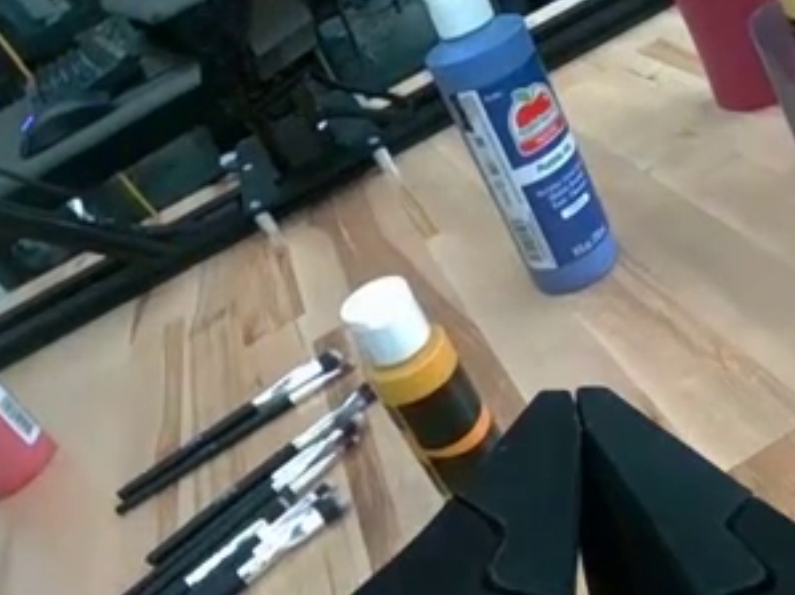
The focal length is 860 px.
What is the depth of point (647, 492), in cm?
7.5
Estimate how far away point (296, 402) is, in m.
0.469
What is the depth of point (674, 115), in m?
0.574
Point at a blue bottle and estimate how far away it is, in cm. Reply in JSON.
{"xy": [482, 59], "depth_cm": 38.4}
